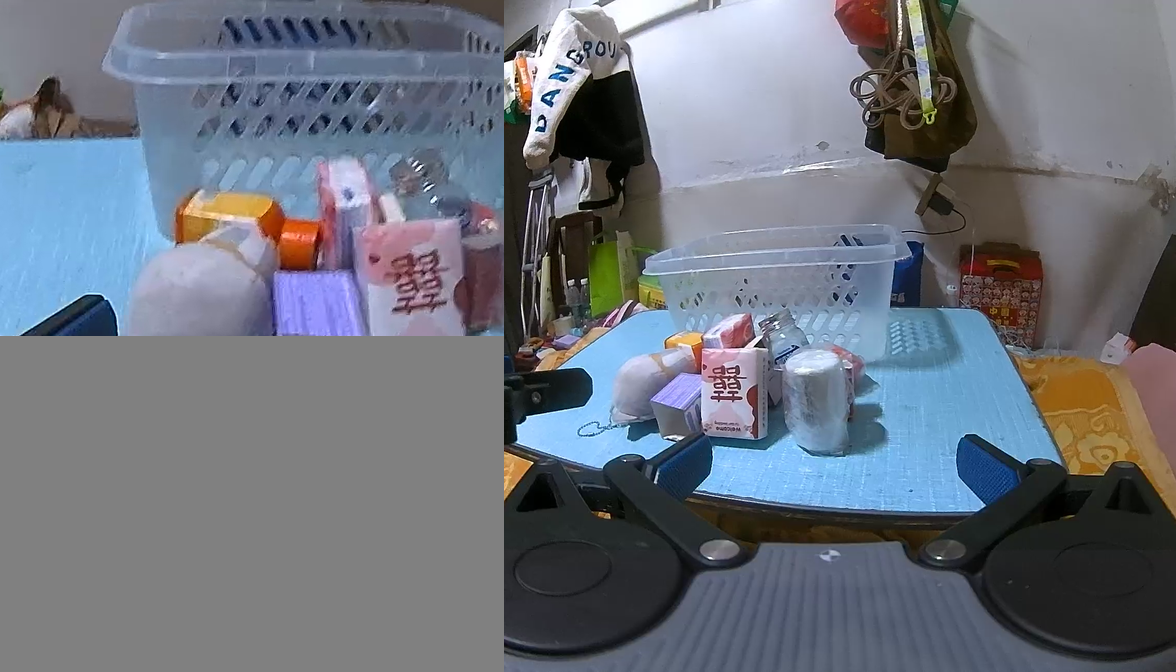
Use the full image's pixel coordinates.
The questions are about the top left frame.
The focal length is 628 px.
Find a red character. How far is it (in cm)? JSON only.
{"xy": [412, 298], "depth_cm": 26.9}
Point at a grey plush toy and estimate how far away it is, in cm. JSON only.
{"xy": [197, 319], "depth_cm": 24.9}
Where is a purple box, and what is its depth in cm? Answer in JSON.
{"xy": [320, 324], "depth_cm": 25.8}
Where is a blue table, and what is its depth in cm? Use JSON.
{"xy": [0, 260], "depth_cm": 34.2}
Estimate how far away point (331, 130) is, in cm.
35.5
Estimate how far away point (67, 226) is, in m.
0.39
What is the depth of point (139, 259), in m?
0.36
